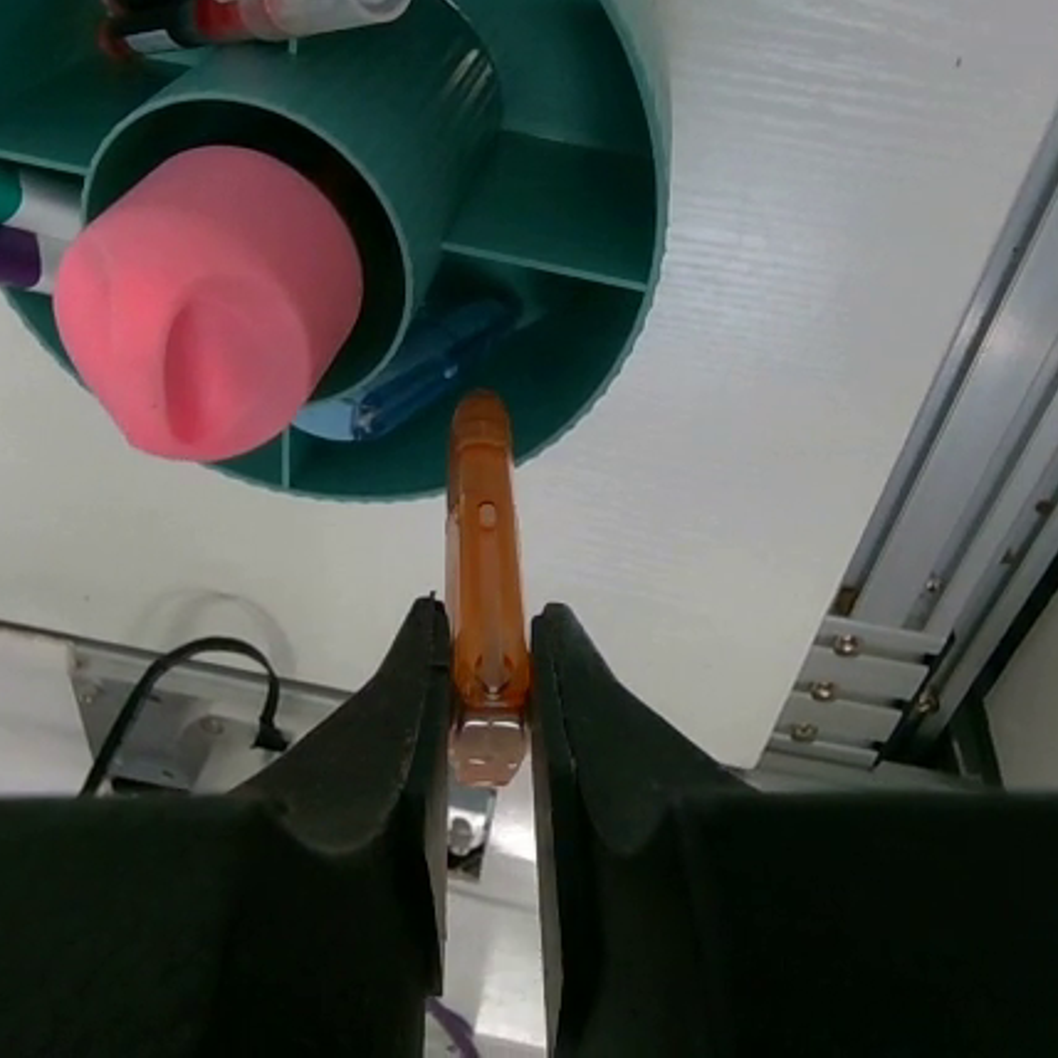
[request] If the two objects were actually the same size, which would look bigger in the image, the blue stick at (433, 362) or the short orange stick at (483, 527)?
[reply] The short orange stick
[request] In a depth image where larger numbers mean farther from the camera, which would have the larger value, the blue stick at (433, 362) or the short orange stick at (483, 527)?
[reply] The blue stick
